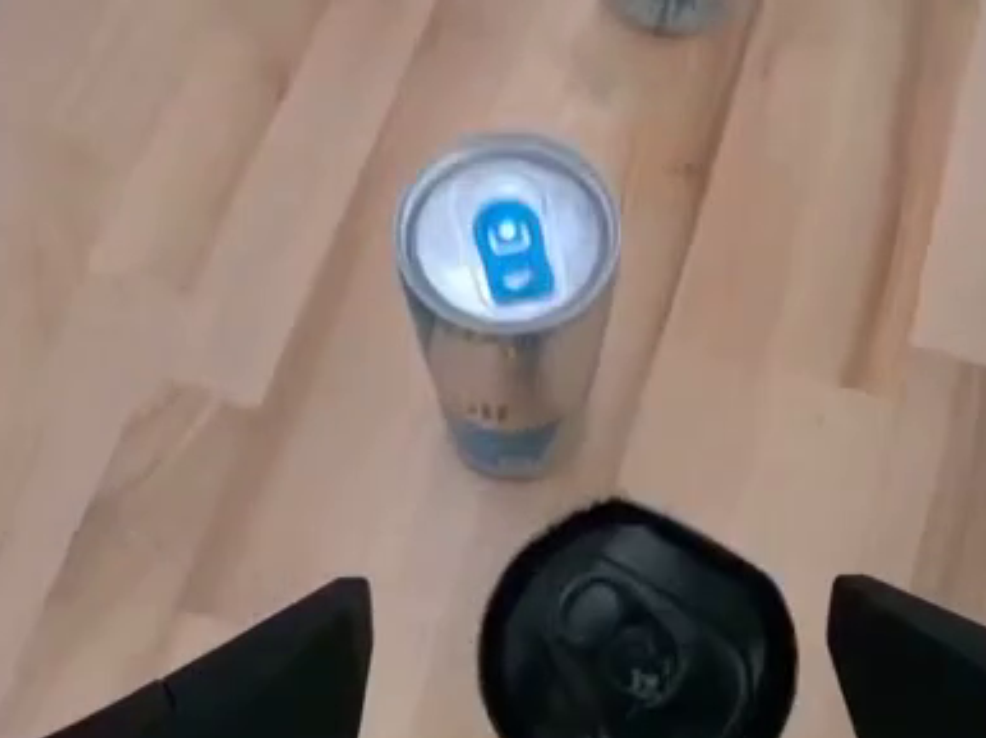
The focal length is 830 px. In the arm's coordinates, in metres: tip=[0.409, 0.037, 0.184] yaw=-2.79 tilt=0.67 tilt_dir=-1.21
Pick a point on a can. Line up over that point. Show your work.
Can: at (507, 215)
Where the gripper would land: (595, 633)
Error right in the image ≈ -0.017 m
Error up in the image ≈ 0.096 m
Image right, in the arm's axes = (cos(yaw), sin(yaw)) = (cos(-2.79), sin(-2.79)) = (-0.939, -0.344)
Image up, in the arm's axes = (-sin(yaw), cos(yaw)) = (0.344, -0.939)
Move = error right × image right + error up × image up = -0.017 × (-0.939, -0.344) + 0.096 × (0.344, -0.939) = (0.049, -0.084) m
Target = tip + move = (0.409, 0.037) + (0.049, -0.084) = (0.458, -0.047) m
Distance to move = √(0.049² + (-0.084)²) = 0.097 m
Already lined up (within 0.02 m)? 0.097 ≥ 0.02, so no
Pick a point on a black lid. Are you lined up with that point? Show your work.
Black lid: at (637, 629)
Where the gripper would land: (595, 633)
Error right in the image ≈ 0.008 m
Error up in the image ≈ 0.000 m
Image right, in the arm's axes = (cos(yaw), sin(yaw)) = (cos(-2.79), sin(-2.79)) = (-0.939, -0.344)
Image up, in the arm's axes = (-sin(yaw), cos(yaw)) = (0.344, -0.939)
Move = error right × image right + error up × image up = 0.008 × (-0.939, -0.344) + 0.000 × (0.344, -0.939) = (-0.008, -0.003) m
Target = tip + move = (0.409, 0.037) + (-0.008, -0.003) = (0.401, 0.034) m
Distance to move = √((-0.008)² + (-0.003)²) = 0.009 m
Lined up (within 0.02 m)? 0.009 < 0.02, so yes
